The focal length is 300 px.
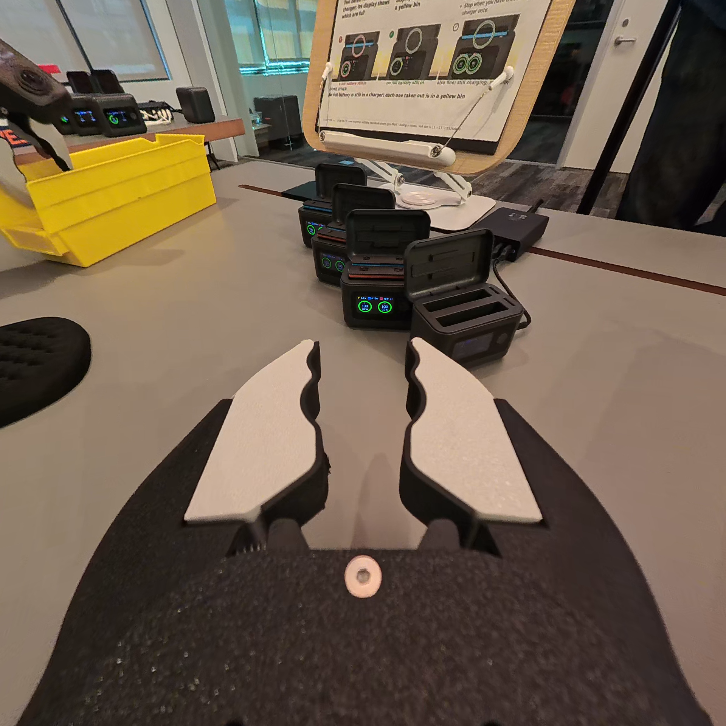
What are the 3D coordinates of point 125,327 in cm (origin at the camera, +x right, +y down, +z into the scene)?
(-24.2, -3.6, 31.0)

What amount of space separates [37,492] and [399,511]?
226mm

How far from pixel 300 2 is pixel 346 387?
20.244ft

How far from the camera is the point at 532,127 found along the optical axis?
4.36m

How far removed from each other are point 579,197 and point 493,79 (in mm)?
2945

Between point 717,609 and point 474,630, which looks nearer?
point 474,630

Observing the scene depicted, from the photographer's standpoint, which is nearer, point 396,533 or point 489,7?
point 396,533

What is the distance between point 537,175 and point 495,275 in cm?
353.0

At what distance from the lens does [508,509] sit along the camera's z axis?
2.48 inches

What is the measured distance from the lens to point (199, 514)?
0.06 meters

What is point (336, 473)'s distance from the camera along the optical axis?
19.2cm

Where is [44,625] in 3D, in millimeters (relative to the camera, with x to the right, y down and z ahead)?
(-151, 125, 144)

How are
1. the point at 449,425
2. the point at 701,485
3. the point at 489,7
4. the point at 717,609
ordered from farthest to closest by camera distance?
the point at 489,7, the point at 701,485, the point at 717,609, the point at 449,425

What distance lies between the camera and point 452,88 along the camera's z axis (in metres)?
0.34

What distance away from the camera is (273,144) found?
421.3 cm

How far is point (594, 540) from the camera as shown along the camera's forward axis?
0.190 ft

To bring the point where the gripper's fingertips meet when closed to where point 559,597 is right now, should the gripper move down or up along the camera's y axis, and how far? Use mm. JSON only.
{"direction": "down", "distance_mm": 47}

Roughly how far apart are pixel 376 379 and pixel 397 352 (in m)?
0.04

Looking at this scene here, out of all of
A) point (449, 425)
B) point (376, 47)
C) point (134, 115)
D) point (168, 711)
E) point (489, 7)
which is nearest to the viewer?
point (168, 711)

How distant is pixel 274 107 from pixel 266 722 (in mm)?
5170

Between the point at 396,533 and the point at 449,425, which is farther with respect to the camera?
the point at 396,533

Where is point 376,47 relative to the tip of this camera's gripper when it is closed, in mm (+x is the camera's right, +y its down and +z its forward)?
(16, -390, 241)

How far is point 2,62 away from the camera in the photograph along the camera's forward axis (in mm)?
276

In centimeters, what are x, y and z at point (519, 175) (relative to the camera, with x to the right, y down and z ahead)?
(154.3, -184.5, 299.9)

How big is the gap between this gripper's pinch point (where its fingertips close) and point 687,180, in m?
0.95

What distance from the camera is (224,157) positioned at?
386.3 cm

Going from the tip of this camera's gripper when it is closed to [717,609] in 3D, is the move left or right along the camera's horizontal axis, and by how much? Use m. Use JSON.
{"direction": "right", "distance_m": 0.162}
